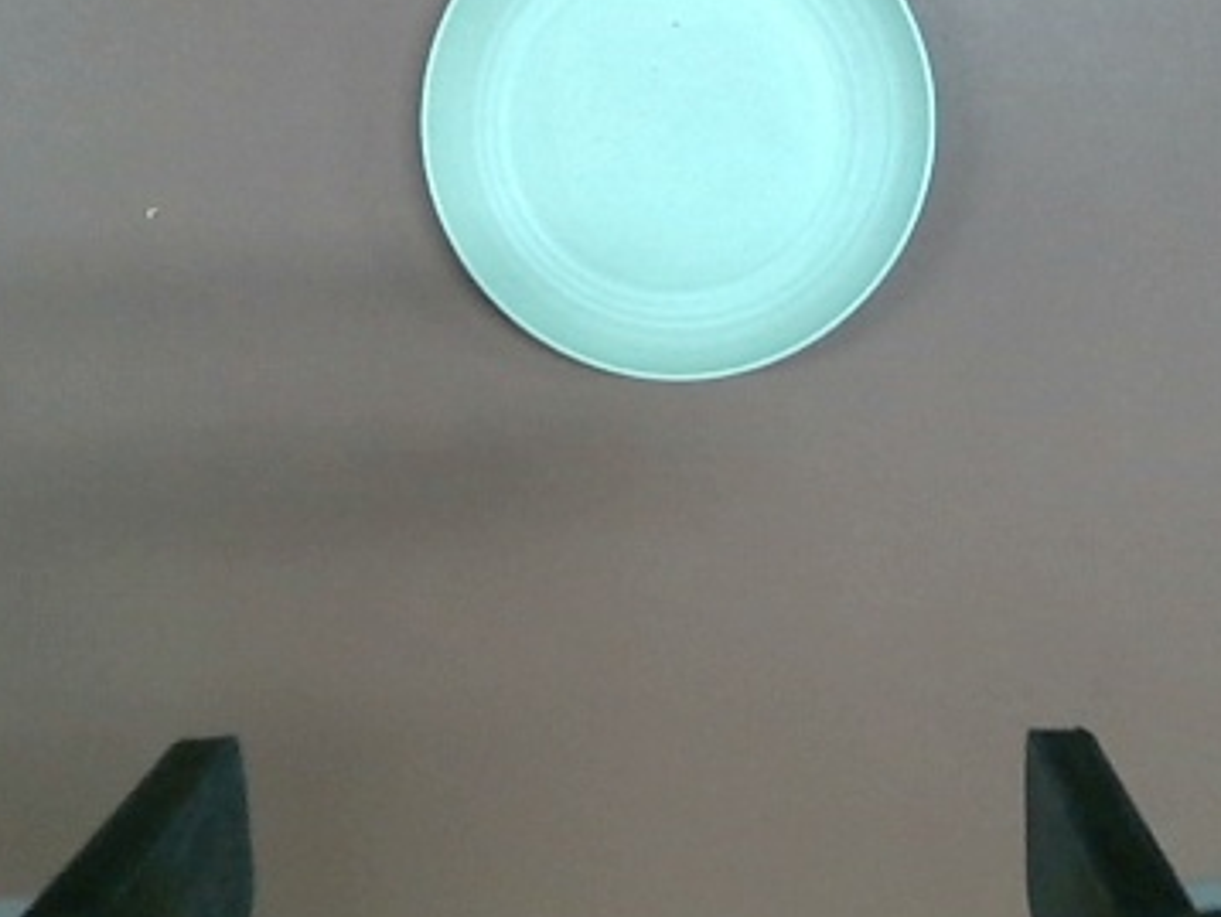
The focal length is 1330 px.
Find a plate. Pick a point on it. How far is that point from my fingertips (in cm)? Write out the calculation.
Where the fingertips would meet: pixel (637, 758), depth ≈ 16.4 cm
Plate: pixel (683, 93), depth ≈ 59.5 cm
Ahead = object depth - fingertip depth = 59.5 - 16.4 = 43.1 cm
Right of the fingertips ≈ -0.7 cm
Down from the fingertips ≈ -14.3 cm
Straight-line distance = √(ahead² + right² + down²) = √(43.1² + (-0.7)² + (-14.3)²) = 45.4 cm
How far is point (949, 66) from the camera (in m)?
0.599
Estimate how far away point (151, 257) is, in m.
0.599
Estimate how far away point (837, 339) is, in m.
0.613
